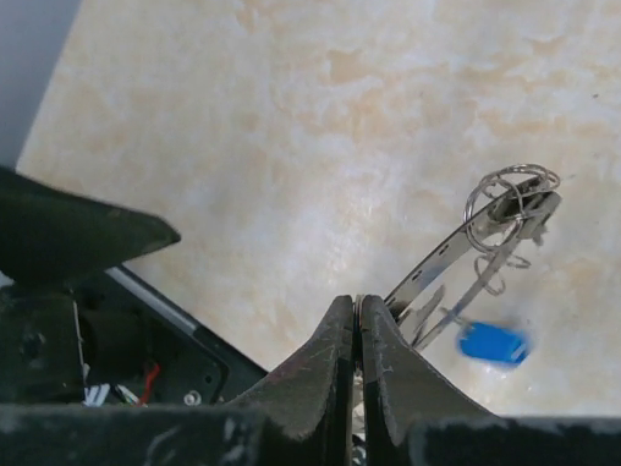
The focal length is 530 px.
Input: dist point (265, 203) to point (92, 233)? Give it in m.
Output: 0.251 metres
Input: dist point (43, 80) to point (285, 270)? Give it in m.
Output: 0.416 metres
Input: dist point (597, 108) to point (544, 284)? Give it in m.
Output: 0.118 metres
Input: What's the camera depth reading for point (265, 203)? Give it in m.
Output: 0.439 metres
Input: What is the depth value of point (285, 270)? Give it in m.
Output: 0.425 metres
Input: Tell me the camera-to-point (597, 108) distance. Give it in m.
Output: 0.319 metres
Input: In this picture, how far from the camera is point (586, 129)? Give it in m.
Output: 0.322 metres
